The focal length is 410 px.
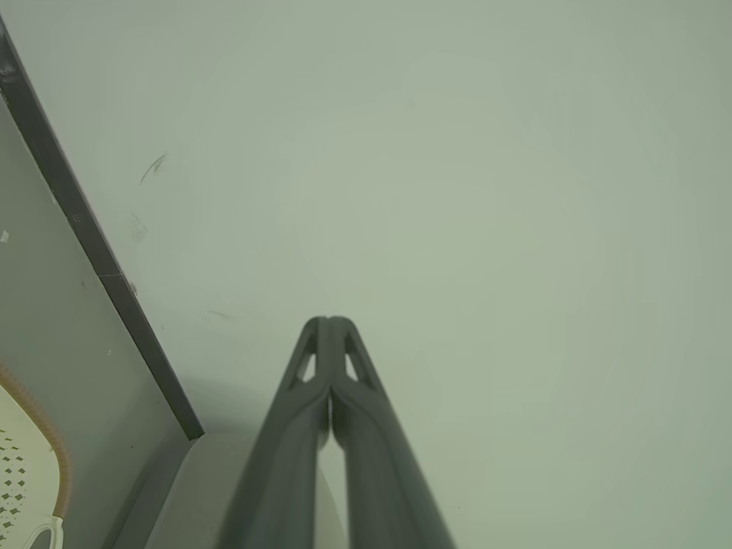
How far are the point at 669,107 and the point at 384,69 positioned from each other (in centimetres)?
31.8

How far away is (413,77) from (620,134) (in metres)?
0.25

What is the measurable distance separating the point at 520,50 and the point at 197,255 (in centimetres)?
50.4

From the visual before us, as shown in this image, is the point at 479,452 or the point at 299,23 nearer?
the point at 299,23

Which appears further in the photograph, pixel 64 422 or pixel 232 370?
pixel 232 370

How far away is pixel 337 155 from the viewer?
50.7cm

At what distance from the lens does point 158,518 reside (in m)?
0.55

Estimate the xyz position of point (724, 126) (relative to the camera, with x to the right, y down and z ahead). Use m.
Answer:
(0.401, -0.165, 0.454)

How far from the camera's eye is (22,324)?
47.2cm

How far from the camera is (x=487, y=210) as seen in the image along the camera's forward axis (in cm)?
53.9

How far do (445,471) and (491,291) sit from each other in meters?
0.45

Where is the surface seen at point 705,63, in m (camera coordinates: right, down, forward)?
(0.356, -0.222, 0.423)

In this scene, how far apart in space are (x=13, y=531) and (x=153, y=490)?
0.29 meters

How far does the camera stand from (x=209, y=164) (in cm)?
52.0

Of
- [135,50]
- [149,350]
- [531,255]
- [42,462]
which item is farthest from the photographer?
[149,350]

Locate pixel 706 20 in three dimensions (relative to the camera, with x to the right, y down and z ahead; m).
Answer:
(0.343, -0.256, 0.401)

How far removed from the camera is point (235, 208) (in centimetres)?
55.4

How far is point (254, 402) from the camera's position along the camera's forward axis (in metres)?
0.78

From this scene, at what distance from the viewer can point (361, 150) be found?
503 millimetres

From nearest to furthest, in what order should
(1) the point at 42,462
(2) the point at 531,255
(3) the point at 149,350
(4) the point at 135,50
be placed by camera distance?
(1) the point at 42,462
(4) the point at 135,50
(2) the point at 531,255
(3) the point at 149,350

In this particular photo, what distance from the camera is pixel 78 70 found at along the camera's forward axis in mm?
459

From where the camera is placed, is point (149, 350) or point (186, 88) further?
point (149, 350)

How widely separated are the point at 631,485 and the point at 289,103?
0.94m
